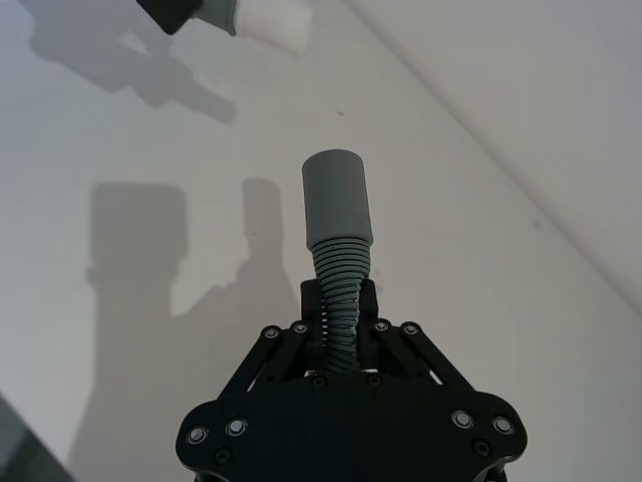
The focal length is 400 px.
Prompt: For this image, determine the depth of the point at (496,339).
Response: 381 mm

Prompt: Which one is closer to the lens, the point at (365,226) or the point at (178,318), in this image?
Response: the point at (365,226)

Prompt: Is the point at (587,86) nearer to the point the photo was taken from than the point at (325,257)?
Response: no

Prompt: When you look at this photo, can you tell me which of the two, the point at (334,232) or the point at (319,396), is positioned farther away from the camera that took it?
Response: the point at (334,232)

